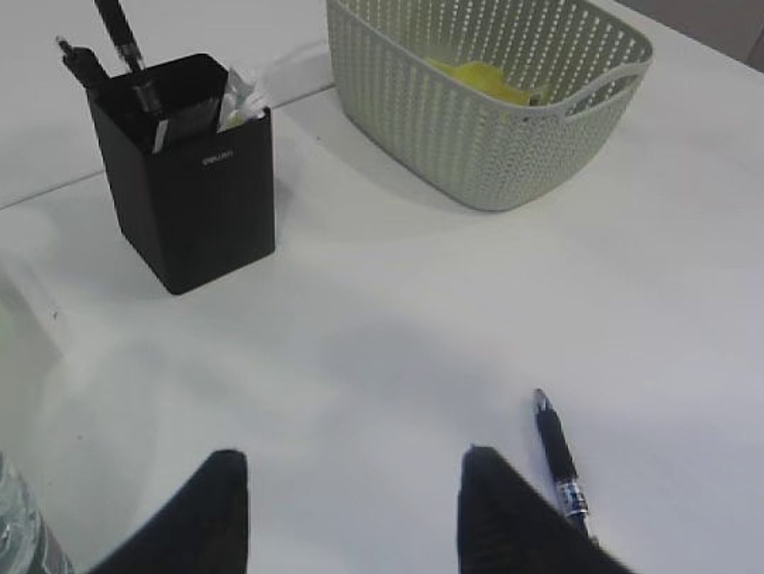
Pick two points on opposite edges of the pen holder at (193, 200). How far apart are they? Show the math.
Actual size ≈ 12.5 cm
Edge pixels: (167, 64), (222, 273)
Apparent size = √((222 − 167)² + (273 − 64)²) = 216 px
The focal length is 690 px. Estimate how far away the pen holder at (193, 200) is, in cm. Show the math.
Depth = focal length × actual size ÷ apparent size = 690 × 12.5 ÷ 216 = 39.9 cm
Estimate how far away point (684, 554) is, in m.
0.327
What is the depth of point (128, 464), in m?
0.345
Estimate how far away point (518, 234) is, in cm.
47.4
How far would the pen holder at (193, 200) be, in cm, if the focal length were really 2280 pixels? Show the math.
Depth = focal length × actual size ÷ apparent size = 2280 × 12.5 ÷ 216 = 131.9 cm
